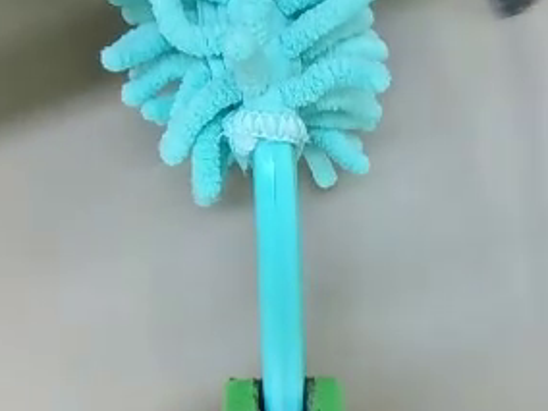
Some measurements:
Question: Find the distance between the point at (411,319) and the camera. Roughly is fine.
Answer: 9 in

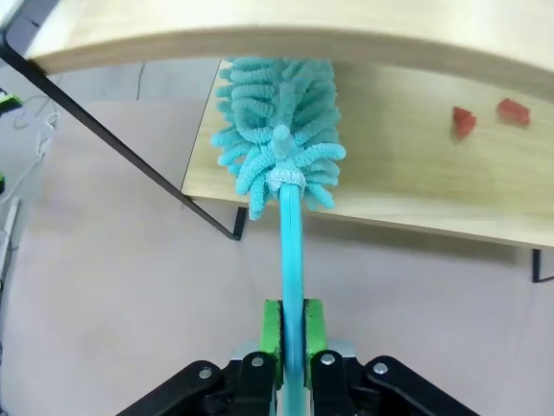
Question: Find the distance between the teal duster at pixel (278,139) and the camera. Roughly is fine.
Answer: 6 in

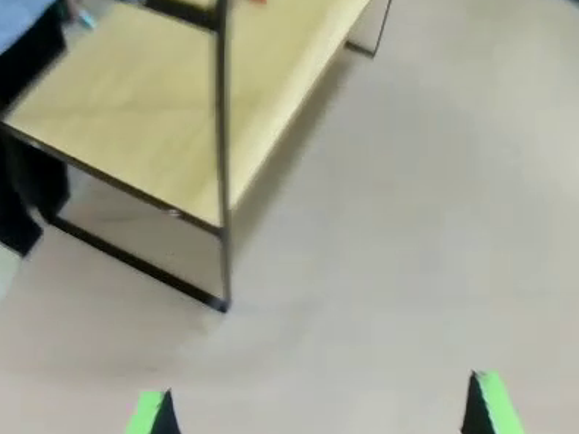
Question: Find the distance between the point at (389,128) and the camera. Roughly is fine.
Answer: 24 in

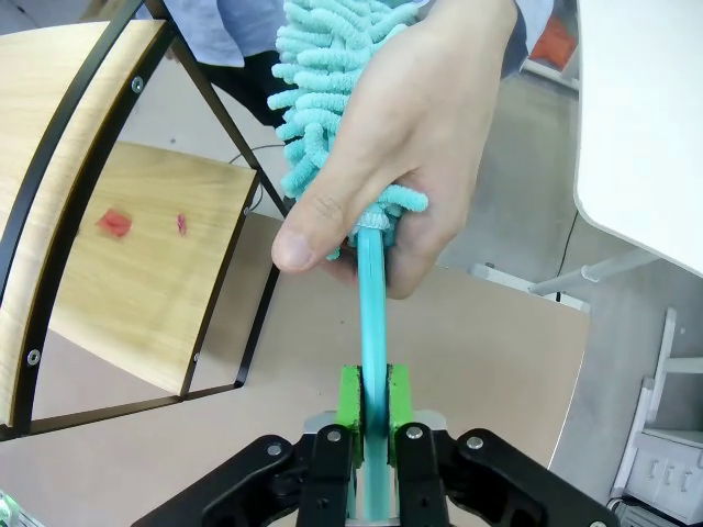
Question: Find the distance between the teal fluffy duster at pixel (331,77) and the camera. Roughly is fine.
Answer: 6 in

